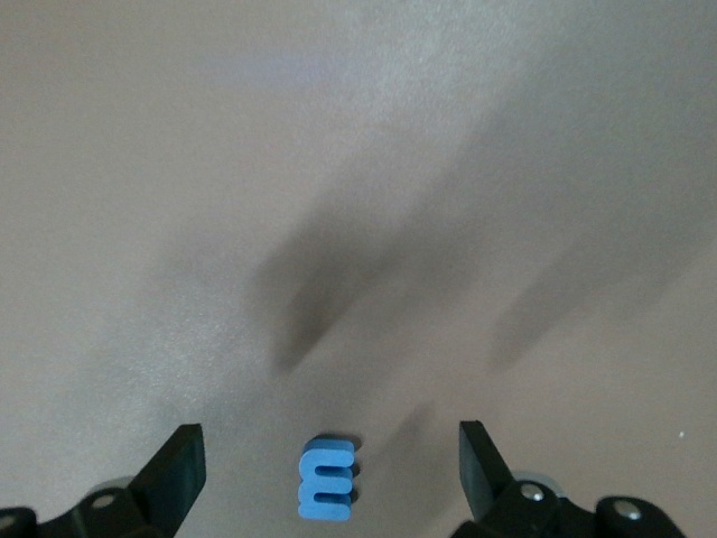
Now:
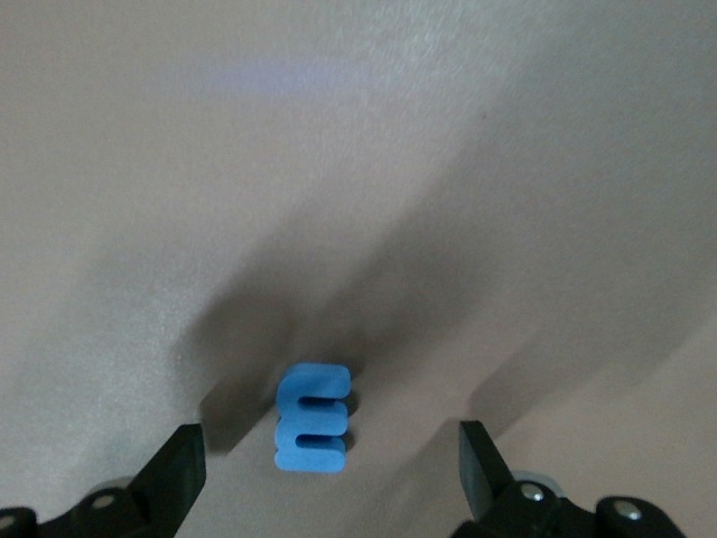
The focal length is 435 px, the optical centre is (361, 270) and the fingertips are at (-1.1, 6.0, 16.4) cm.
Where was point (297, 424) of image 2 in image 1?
[315, 485]
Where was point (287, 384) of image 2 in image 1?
[308, 456]
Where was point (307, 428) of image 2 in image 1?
[322, 488]
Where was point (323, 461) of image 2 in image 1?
[334, 512]
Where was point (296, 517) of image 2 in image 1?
out of view
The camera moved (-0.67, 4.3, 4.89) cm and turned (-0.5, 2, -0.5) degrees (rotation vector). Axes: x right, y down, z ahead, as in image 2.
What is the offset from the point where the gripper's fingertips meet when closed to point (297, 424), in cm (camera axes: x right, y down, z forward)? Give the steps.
In image 1: (315, 485)
Lens distortion: small
With the camera's turn undone = (315, 485) rotated by (0.5, -2, 0.5) degrees = (298, 481)
Disparity in y = 481 - 424 = 57 px
Pixels from centre = 481 - 270 = 211 px
Depth = (focal length * move down - pixels from centre * move ahead) / disparity = (435 * 4.3 - 211 * 4.89) / 57 = (1870.5 - 1031.79) / 57 = 838.71 / 57 = 14.7 cm
Right of the camera = (x - centre x) * depth / focal length = (297 - 361) * 14.7 / 435 = -2.2 cm
Down from the camera = (y - centre y) * depth / focal length = (424 - 270) * 14.7 / 435 = 5.2 cm
From the fingertips = (right, down, depth) - fingertips = (-2.2, 5.2, 14.7) - (-1.1, 6.0, 16.4) = (-1.1, -0.8, -1.7) cm
Between the fingers? yes
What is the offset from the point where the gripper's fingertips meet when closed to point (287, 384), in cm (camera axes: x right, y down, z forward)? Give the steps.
In image 1: (308, 456)
Lens distortion: small
With the camera's turn undone = (308, 456) rotated by (0.5, -2, 0.5) degrees = (291, 452)
Disparity in y = 452 - 384 = 68 px
Pixels from centre = 452 - 270 = 182 px
Depth = (focal length * move down - pixels from centre * move ahead) / disparity = (435 * 4.3 - 182 * 4.89) / 68 = (1870.5 - 889.98) / 68 = 980.52 / 68 = 14.4 cm
Right of the camera = (x - centre x) * depth / focal length = (287 - 361) * 14.4 / 435 = -2.4 cm
Down from the camera = (y - centre y) * depth / focal length = (384 - 270) * 14.4 / 435 = 3.8 cm
From the fingertips = (right, down, depth) - fingertips = (-2.4, 3.8, 14.4) - (-1.1, 6.0, 16.4) = (-1.3, -2.2, -2.0) cm
Between the fingers? no
